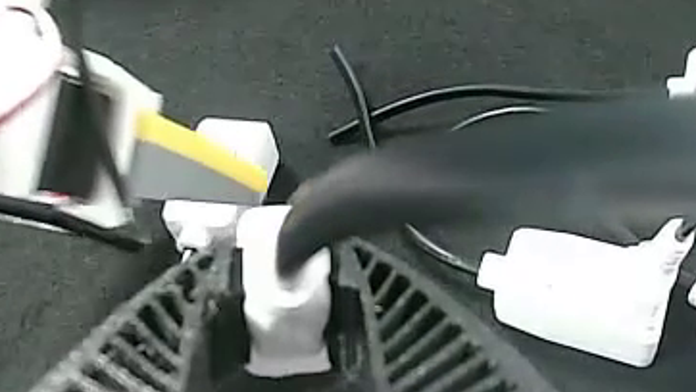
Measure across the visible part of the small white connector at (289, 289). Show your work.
True size ≈ 1.1 cm
Opposite edges: (245, 294), (330, 286)
Apparent size = √((330 − 245)² + (294 − 286)²) = 85 px
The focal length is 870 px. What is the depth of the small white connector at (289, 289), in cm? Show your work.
Distance = focal length × true size ÷ apparent size = 870 × 1.1 ÷ 85 = 11.3 cm
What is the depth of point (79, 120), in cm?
22.5
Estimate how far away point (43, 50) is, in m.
0.215
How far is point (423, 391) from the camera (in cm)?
9.8
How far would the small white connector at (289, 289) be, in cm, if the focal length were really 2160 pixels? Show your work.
Distance = focal length × true size ÷ apparent size = 2160 × 1.1 ÷ 85 = 28.0 cm
